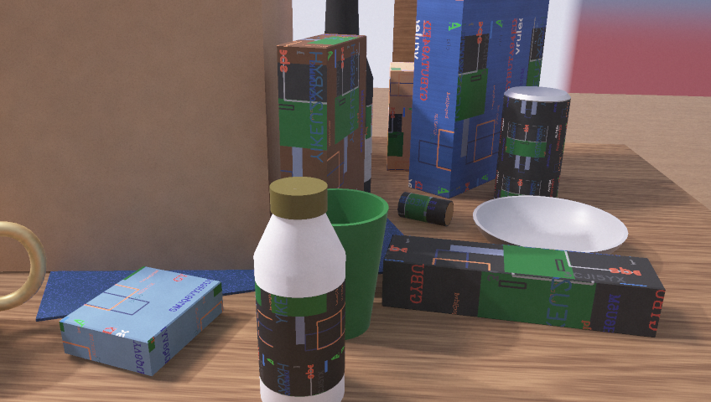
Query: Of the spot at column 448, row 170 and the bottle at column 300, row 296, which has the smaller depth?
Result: the bottle at column 300, row 296
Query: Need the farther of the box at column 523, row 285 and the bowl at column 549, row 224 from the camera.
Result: the bowl
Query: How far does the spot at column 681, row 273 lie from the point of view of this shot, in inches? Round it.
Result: about 20 in
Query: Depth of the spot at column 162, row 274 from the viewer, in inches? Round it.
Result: about 17 in
